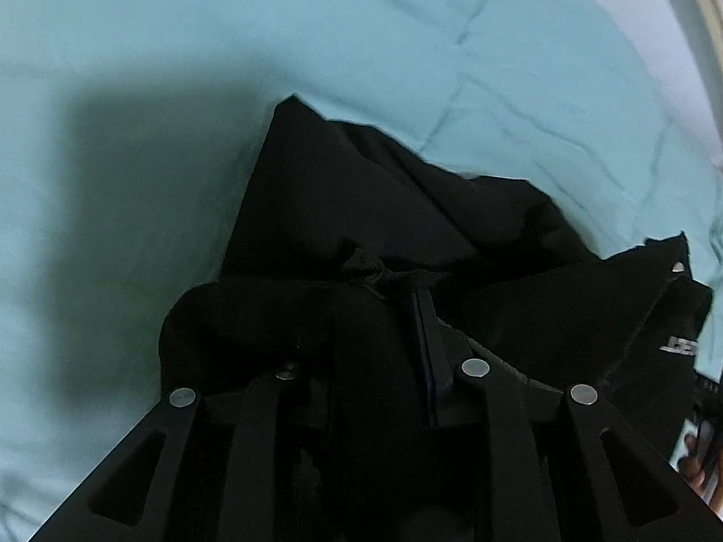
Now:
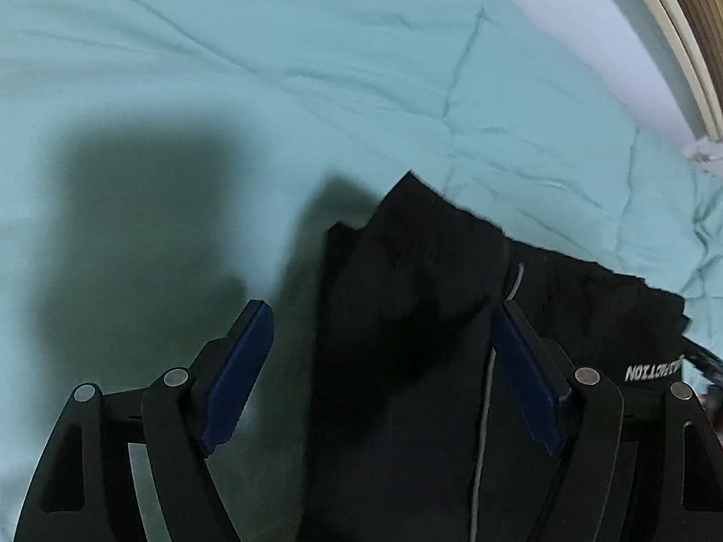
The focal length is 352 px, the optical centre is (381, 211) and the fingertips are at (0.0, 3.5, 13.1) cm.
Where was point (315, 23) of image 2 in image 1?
out of view
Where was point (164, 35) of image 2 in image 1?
out of view
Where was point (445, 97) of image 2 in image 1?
[465, 22]
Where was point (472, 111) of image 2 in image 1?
[493, 45]
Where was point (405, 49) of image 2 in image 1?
out of view
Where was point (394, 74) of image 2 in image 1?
out of view
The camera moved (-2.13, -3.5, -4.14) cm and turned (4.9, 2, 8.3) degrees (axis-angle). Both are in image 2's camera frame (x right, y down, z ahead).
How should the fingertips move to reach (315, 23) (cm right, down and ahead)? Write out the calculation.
In image 1: out of view, so can't triangulate
Estimated depth ~ 22.9 cm
Right of the camera ~ -4.9 cm
Down from the camera ~ -13.8 cm
Offset = (right, down, depth) - fingertips = (-4.9, -13.8, 22.9) - (0.0, 3.5, 13.1) = (-4.9, -17.3, 9.8) cm
Between the fingers? no
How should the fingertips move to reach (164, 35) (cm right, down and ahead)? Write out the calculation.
In image 1: out of view, so can't triangulate
Estimated depth ~ 15.9 cm
Right of the camera ~ -12.8 cm
Down from the camera ~ -10.3 cm
Offset = (right, down, depth) - fingertips = (-12.8, -10.3, 15.9) - (0.0, 3.5, 13.1) = (-12.8, -13.8, 2.8) cm
Between the fingers? no
